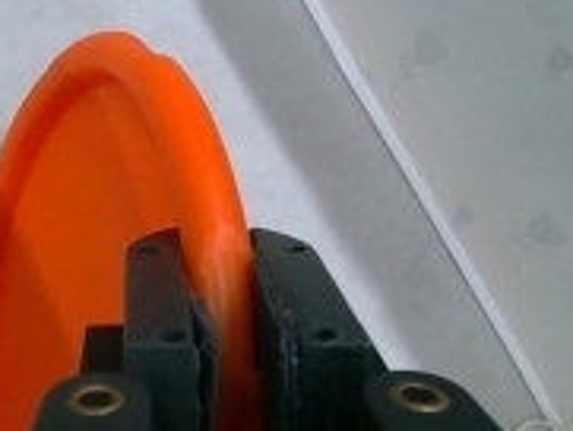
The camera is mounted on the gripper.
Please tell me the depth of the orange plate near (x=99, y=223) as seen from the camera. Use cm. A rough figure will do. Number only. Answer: 18
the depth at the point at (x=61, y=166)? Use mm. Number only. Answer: 190
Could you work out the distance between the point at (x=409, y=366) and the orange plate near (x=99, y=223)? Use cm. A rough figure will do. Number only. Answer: 22
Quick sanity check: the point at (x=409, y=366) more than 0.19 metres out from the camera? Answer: Yes.
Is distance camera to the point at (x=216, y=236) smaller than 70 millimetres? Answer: No.
